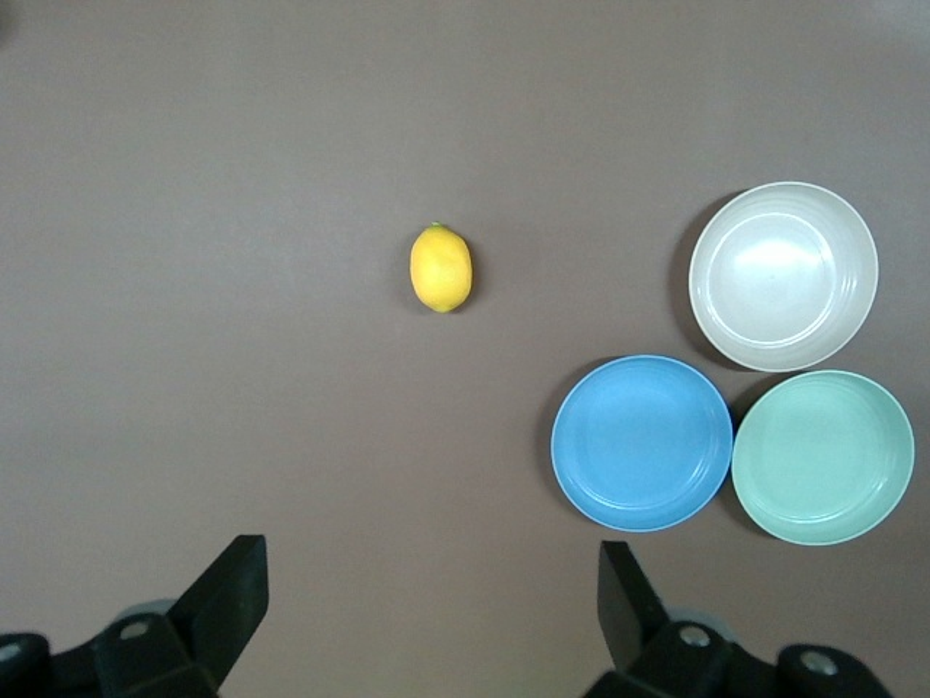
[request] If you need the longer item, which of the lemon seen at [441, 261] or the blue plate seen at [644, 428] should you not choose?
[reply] the lemon
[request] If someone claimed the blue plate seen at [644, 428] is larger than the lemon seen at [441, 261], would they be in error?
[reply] no
